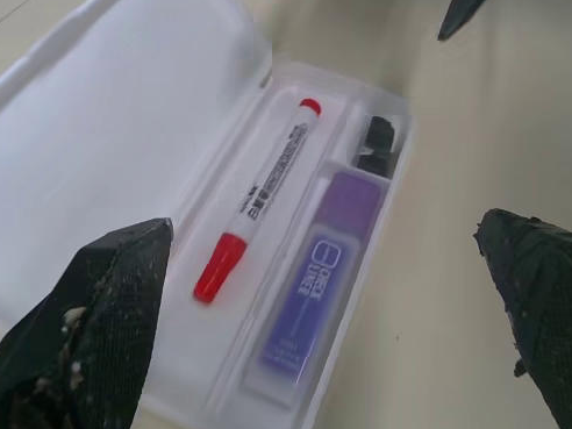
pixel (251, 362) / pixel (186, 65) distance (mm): 147
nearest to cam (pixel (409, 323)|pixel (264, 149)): pixel (409, 323)
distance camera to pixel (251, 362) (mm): 197
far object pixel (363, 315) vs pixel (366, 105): pixel (366, 105)
